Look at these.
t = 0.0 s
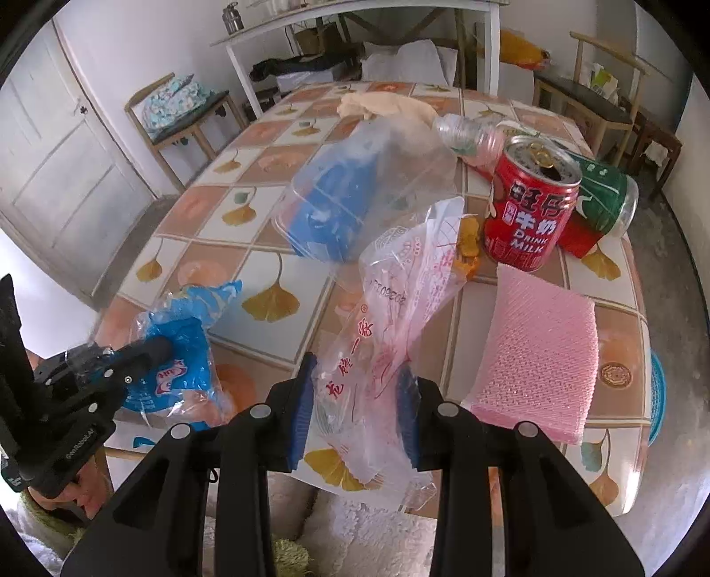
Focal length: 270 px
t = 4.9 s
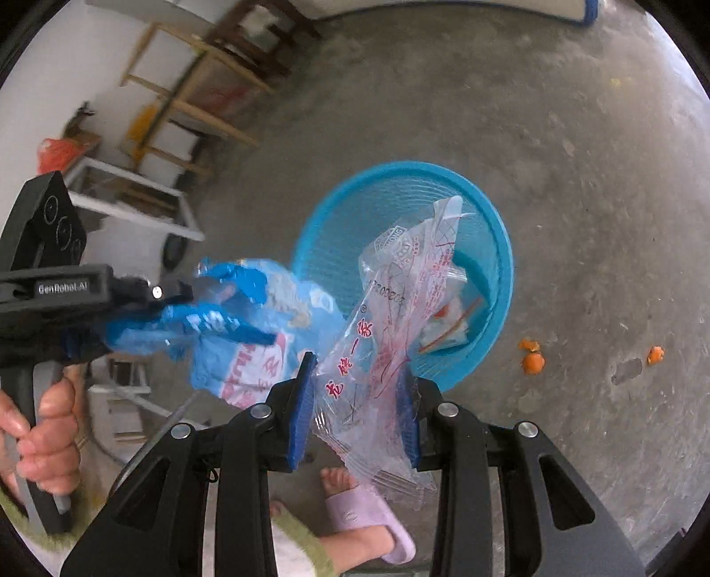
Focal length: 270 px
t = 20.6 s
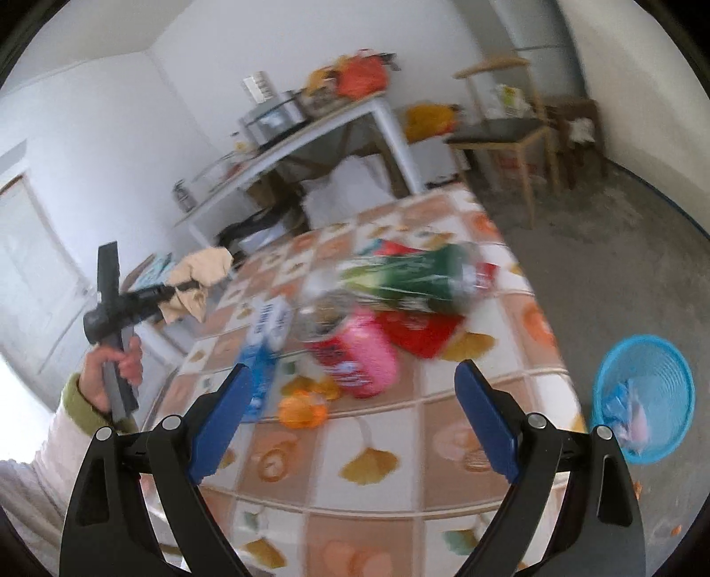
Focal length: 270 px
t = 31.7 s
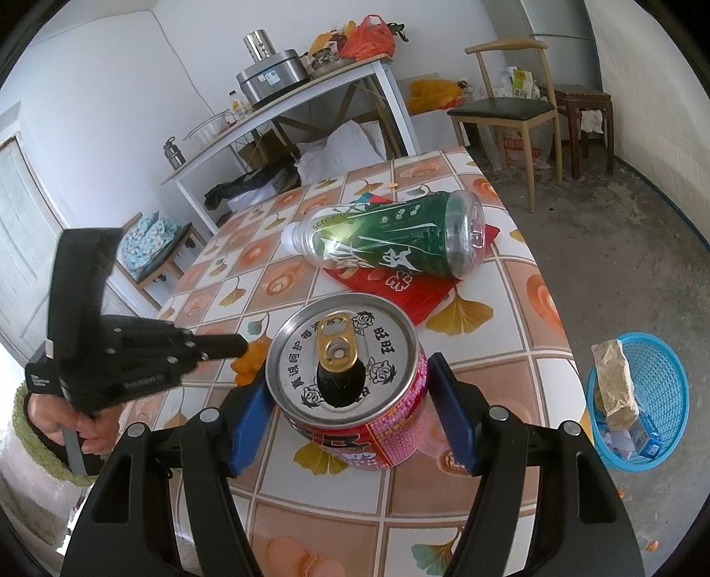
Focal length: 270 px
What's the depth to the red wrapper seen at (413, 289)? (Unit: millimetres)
Its depth is about 230 mm.

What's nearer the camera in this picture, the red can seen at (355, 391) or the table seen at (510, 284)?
Should be the red can.

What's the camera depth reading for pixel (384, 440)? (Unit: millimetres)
About 95 mm.

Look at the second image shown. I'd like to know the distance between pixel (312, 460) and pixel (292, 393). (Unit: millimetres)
Estimated: 562 mm.

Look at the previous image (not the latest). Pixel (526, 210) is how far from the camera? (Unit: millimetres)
That's 1055 mm.

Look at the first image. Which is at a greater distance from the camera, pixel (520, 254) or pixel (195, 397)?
Pixel (520, 254) is farther.

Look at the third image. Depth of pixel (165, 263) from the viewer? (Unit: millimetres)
I'd say 1404 mm.

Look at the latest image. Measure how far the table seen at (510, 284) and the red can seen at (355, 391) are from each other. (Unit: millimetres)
Around 169 mm.

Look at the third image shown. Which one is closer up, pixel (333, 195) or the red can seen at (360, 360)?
It looks like the red can seen at (360, 360) is nearer.

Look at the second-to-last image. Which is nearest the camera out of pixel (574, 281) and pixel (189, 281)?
That's pixel (189, 281).

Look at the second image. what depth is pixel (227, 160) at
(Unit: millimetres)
Depth: 1023 mm.

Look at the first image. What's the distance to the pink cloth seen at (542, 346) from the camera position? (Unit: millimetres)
The camera is 128 mm from the pink cloth seen at (542, 346).

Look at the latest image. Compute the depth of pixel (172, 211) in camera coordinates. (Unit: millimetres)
The camera is 1558 mm from pixel (172, 211).

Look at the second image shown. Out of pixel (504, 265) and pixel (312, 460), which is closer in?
The closer one is pixel (504, 265).

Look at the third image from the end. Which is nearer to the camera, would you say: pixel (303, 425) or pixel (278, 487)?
Pixel (303, 425), by the look of it.

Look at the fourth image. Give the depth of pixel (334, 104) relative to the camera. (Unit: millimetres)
The camera is 1760 mm from pixel (334, 104).

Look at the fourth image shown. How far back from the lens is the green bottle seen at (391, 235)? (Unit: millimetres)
It's about 207 mm away.

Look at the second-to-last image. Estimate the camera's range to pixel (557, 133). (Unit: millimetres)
It's roughly 837 mm from the lens.

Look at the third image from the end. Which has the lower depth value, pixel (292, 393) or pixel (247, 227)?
That's pixel (292, 393).

